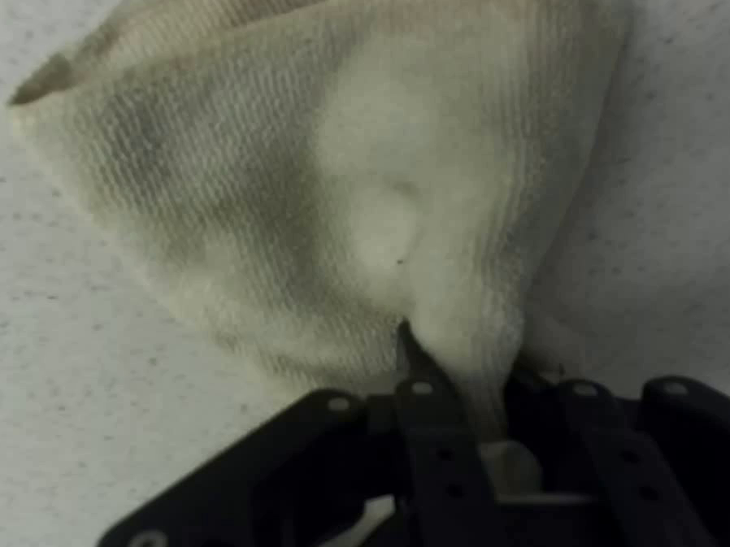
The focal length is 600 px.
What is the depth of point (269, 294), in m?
0.157
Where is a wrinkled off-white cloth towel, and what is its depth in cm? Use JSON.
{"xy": [319, 145], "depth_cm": 14.8}
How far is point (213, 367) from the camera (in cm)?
19.9
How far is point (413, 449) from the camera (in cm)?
10.0
